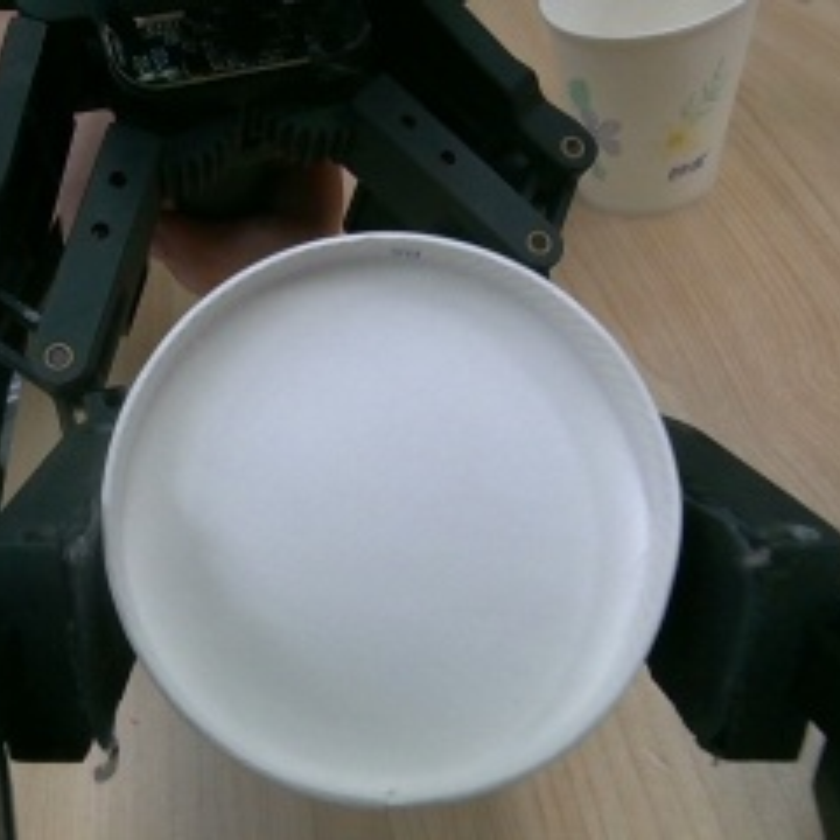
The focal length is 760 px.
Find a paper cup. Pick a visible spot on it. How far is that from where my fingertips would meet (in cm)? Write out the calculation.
Where the fingertips would meet: pixel (373, 478), depth ≈ 11.2 cm
Paper cup: pixel (393, 484), depth ≈ 7.9 cm
Ahead = object depth - fingertip depth = 7.9 - 11.2 = -3.3 cm
Right of the fingertips ≈ -0.1 cm
Down from the fingertips ≈ -0.2 cm
Straight-line distance = sqrt(ahead^2 + right^2 + down^2) = sqrt((-3.3)^2 + (-0.1)^2 + (-0.2)^2) = 3.3 cm
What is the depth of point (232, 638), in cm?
7.7
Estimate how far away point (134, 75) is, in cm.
13.3
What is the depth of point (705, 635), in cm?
7.6
